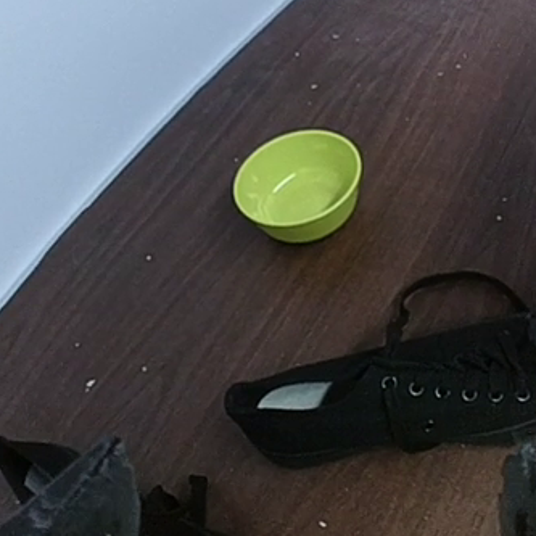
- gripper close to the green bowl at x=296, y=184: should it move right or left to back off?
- Right
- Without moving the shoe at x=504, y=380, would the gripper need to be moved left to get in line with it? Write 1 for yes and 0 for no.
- 0
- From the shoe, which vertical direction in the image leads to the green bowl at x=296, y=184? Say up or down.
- Up
